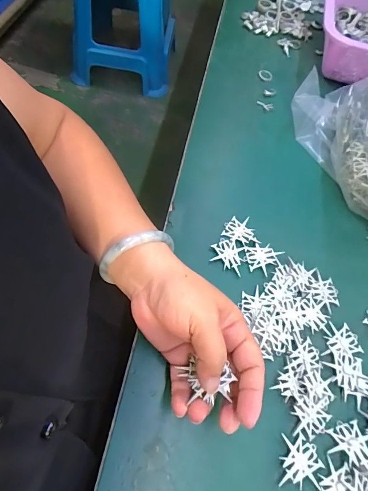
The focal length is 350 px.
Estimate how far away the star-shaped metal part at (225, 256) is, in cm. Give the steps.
Opposite edges: (212, 244), (240, 276)
Physical size ≈ 4.4 cm
Size in pixels = √((240 - 212)² + (276 - 244)²) = 43 px
Distance = focal length × physical size / size in pixels = 350 × 4.4 / 43 = 35.8 cm
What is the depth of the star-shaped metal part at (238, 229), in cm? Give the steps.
Opposite edges: (220, 236), (255, 236)
Physical size ≈ 3.8 cm
Size in pixels = 255 - 220 = 35 px
Distance = focal length × physical size / size in pixels = 350 × 3.8 / 35 = 38.0 cm
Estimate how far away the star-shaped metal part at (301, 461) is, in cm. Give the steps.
Opposite edges: (301, 433), (301, 490)
Physical size ≈ 4.5 cm
Size in pixels = 490 - 433 = 57 px
Distance = focal length × physical size / size in pixels = 350 × 4.5 / 57 = 27.6 cm
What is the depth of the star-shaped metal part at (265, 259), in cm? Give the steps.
Opposite edges: (245, 254), (282, 254)
Physical size ≈ 3.9 cm
Size in pixels = 282 - 245 = 37 px
Distance = focal length × physical size / size in pixels = 350 × 3.9 / 37 = 36.9 cm
